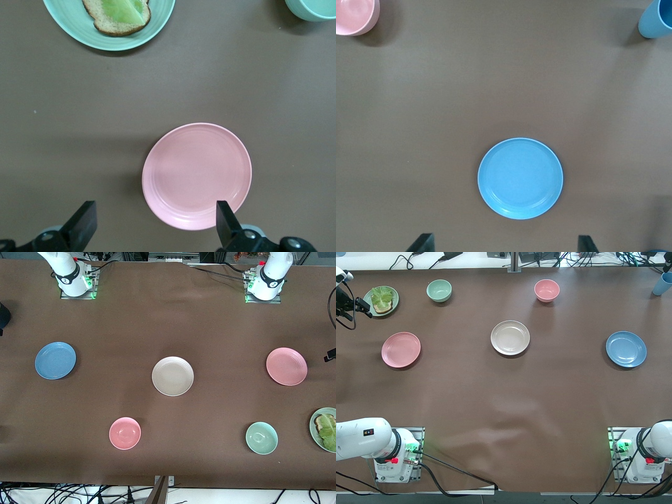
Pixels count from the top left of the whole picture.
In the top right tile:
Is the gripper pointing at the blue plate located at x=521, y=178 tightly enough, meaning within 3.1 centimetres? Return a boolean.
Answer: false
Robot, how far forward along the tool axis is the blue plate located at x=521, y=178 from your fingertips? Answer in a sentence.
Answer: To be level with the blue plate located at x=521, y=178, the gripper must still advance 41.9 centimetres.
